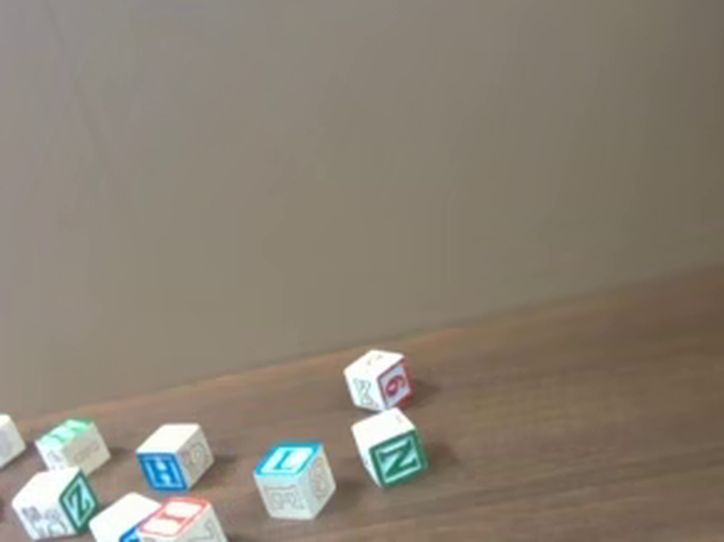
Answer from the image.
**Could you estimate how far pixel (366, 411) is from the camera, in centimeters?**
~53.9 cm.

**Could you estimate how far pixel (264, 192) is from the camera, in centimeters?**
~62.2 cm.

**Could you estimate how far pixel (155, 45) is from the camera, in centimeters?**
~59.2 cm.

